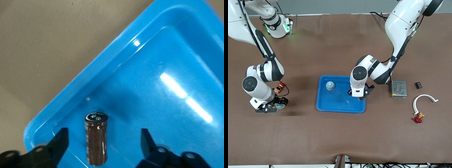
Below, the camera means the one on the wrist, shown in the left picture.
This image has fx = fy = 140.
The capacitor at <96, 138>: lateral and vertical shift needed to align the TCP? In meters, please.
left 0.009 m, down 0.000 m
